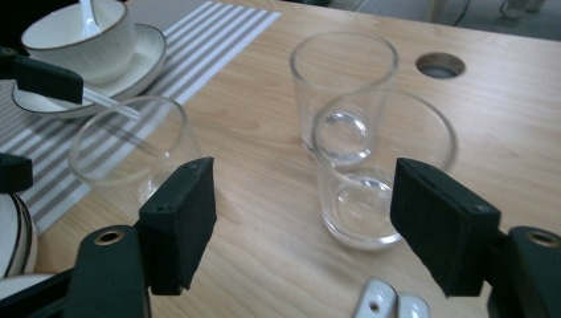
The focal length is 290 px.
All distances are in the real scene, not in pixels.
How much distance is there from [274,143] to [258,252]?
0.103 metres

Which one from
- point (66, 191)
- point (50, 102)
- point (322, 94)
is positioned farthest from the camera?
point (50, 102)

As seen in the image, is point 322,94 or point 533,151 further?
point 533,151

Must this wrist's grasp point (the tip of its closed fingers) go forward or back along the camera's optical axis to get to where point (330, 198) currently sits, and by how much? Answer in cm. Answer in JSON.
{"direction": "forward", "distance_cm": 5.4}

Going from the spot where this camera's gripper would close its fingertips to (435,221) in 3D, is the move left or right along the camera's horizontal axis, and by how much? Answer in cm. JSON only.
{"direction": "right", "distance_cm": 3.4}

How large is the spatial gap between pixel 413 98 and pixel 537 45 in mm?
267

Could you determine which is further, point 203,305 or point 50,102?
point 50,102

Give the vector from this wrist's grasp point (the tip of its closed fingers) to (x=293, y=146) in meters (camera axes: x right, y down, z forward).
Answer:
(0.004, -0.021, 0.153)

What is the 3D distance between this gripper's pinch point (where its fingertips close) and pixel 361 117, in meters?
0.092

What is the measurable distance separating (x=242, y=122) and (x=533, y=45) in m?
0.328

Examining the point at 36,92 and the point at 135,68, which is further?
the point at 135,68

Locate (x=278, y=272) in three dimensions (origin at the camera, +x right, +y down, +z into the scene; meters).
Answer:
(0.000, 0.077, 0.196)

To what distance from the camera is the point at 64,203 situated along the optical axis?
0.255 meters

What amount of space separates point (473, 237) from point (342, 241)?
140 mm

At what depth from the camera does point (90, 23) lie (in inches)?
13.41

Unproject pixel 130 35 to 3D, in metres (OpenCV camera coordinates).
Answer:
(-0.168, -0.141, 0.323)

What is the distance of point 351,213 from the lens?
0.534 ft

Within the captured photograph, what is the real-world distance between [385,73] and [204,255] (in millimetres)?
183

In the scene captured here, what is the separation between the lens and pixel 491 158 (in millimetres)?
231

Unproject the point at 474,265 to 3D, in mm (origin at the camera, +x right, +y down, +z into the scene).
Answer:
(48, 26, 70)

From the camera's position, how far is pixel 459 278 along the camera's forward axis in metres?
0.071

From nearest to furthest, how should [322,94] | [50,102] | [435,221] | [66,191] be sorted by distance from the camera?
1. [435,221]
2. [322,94]
3. [66,191]
4. [50,102]

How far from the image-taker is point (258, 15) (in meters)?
0.434

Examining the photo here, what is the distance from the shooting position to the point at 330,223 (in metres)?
0.198

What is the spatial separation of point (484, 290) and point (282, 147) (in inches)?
7.00

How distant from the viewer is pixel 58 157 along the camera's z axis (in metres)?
0.294

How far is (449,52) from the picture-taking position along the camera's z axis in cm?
32.4
